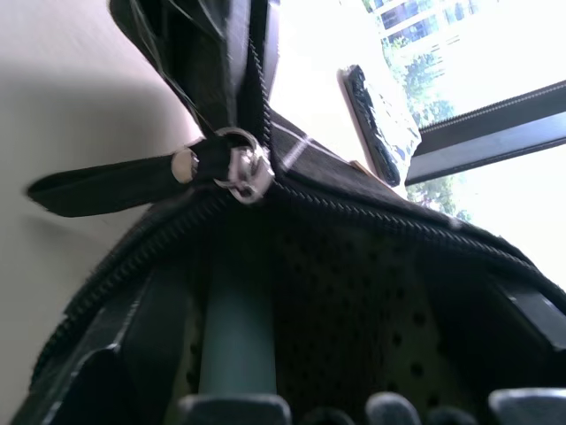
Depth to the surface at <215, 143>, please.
Approximately 74 millimeters
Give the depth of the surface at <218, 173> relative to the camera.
Approximately 72 millimeters
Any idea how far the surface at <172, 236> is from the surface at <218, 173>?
Approximately 16 millimeters
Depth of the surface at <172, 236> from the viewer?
Approximately 70 millimeters
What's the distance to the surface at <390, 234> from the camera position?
Approximately 74 millimeters
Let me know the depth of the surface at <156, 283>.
Approximately 65 millimeters
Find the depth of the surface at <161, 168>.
Approximately 83 millimeters
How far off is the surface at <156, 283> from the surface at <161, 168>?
Approximately 30 millimeters
